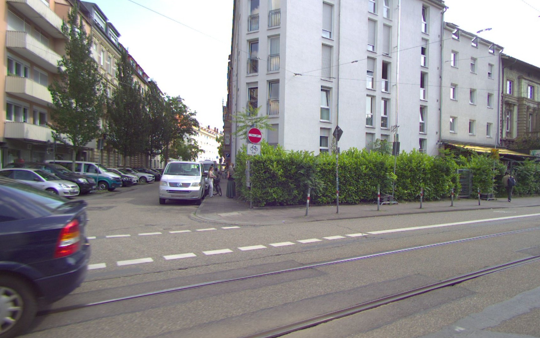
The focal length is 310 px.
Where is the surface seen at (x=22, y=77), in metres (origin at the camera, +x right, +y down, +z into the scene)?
(-15.94, -5.67, 20.04)

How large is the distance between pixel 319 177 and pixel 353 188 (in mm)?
2176

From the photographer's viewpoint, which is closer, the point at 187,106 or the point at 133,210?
the point at 133,210

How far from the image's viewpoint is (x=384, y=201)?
47.9 feet

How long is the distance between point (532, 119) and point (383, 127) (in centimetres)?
2610

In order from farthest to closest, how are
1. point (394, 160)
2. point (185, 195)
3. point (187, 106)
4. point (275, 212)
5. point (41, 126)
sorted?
1. point (187, 106)
2. point (41, 126)
3. point (394, 160)
4. point (185, 195)
5. point (275, 212)

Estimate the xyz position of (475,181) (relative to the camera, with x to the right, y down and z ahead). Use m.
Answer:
(12.97, 0.72, 19.66)

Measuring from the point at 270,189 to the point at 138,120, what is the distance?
23.2 m

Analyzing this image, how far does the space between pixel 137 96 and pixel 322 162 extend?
25.3 metres

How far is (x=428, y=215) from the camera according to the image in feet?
35.3

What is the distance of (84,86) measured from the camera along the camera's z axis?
19429mm

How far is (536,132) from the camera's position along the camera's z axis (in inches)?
1324

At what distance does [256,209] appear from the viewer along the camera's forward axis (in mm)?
11020

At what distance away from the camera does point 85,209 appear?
9.76ft

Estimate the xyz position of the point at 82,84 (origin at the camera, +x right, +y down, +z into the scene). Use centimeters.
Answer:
(-1197, -516, 1979)

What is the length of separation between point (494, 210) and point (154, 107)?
39333 mm

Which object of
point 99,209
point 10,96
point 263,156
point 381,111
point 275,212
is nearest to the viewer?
point 99,209

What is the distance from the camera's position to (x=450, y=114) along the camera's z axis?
2874cm

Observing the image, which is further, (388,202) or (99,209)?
(388,202)

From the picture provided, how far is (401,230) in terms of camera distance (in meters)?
7.60

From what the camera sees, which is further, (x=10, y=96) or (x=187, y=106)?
(x=187, y=106)

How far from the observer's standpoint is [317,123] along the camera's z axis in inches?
813

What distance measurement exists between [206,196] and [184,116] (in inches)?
1649
